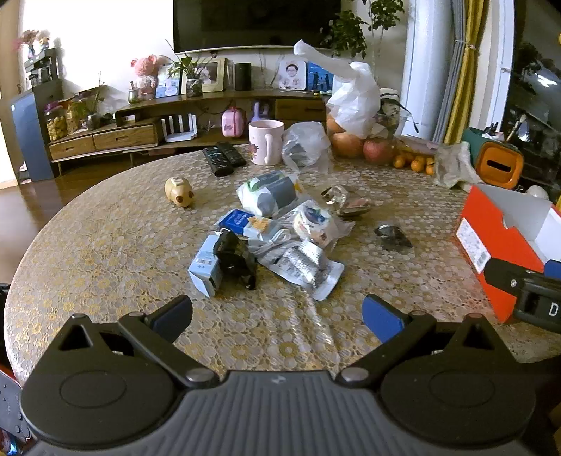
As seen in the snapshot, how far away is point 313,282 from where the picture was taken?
313mm

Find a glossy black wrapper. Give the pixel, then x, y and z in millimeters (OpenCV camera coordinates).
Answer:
[235, 256], at (-52, 32, 298)

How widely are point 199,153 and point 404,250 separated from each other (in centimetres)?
56.5

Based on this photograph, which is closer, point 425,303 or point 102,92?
point 425,303

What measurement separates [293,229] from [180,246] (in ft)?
0.559

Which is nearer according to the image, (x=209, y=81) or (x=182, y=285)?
(x=182, y=285)

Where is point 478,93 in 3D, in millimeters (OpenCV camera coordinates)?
(1313, -897, 1202)

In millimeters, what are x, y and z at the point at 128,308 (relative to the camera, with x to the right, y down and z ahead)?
(-190, 100, 278)

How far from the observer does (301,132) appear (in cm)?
57.1

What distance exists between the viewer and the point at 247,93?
1617 mm

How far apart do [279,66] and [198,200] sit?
5.623 feet

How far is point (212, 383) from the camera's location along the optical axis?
0.181ft

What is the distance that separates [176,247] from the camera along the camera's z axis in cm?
37.4

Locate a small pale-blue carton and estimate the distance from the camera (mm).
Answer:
(207,271), 297 mm

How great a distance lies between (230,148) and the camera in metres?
0.663

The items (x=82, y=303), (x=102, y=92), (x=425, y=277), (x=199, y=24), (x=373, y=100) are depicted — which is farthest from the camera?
(x=102, y=92)

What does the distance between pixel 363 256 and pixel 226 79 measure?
187.7 centimetres

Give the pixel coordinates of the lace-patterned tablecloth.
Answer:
(104, 245)

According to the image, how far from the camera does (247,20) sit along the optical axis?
1.425 meters

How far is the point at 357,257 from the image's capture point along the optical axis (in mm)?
366
